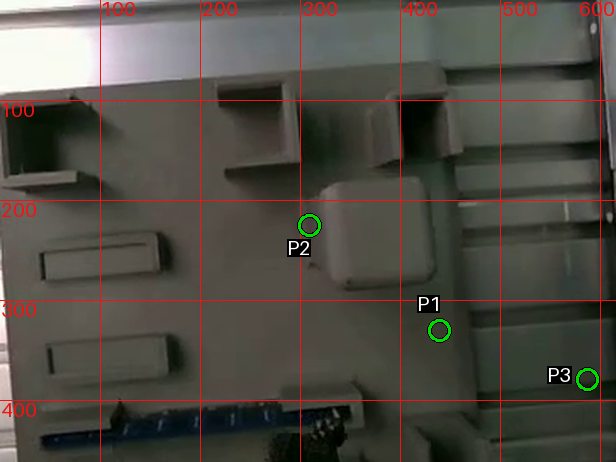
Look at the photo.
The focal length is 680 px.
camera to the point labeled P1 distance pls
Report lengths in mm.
It's about 328 millimetres away.
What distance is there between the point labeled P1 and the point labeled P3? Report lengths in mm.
Close to 80 millimetres.
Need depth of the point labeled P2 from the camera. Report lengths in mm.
301 millimetres or so.
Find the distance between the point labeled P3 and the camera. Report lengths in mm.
343 millimetres.
